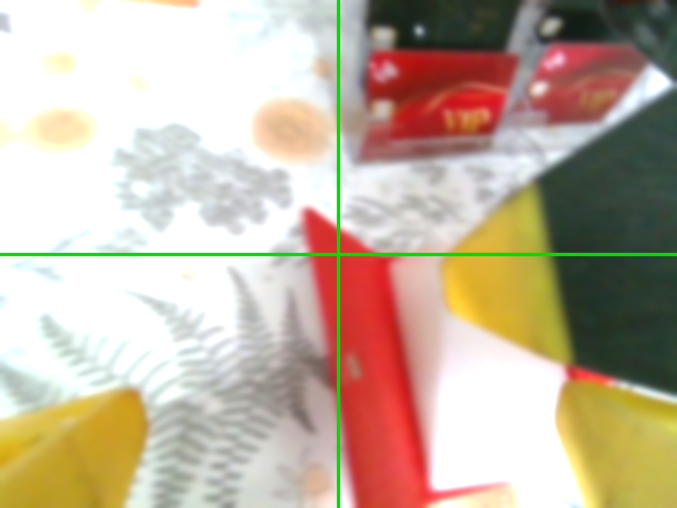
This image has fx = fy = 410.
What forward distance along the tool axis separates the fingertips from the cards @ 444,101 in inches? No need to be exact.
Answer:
6 in.
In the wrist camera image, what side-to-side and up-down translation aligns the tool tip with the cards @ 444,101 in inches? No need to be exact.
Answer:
2 in right, then 2 in up.
